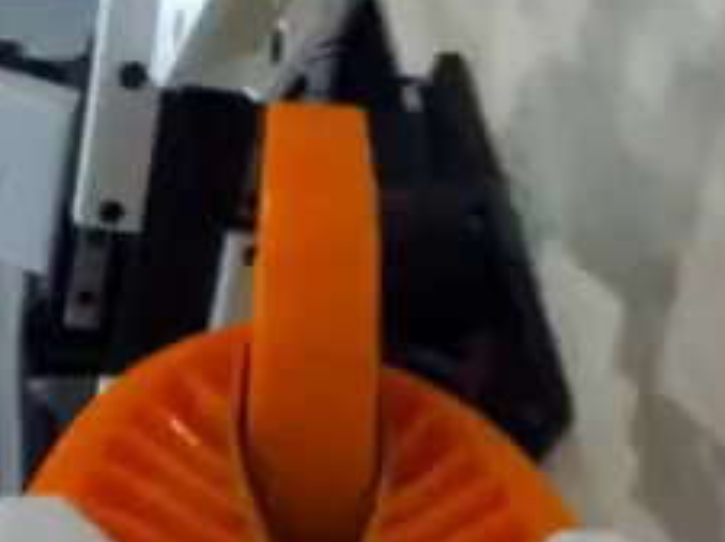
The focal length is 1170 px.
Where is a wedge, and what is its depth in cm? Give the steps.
Pixel: (319, 328)
Endpoints: (248, 335), (380, 335)
Size in pixels = 380 - 248 = 132 px
Actual size ≈ 2.0 cm
Depth = focal length × actual size / size in pixels = 1170 × 2.0 / 132 = 17.7 cm
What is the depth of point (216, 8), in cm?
28.2
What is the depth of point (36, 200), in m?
0.358
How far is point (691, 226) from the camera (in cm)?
38.2
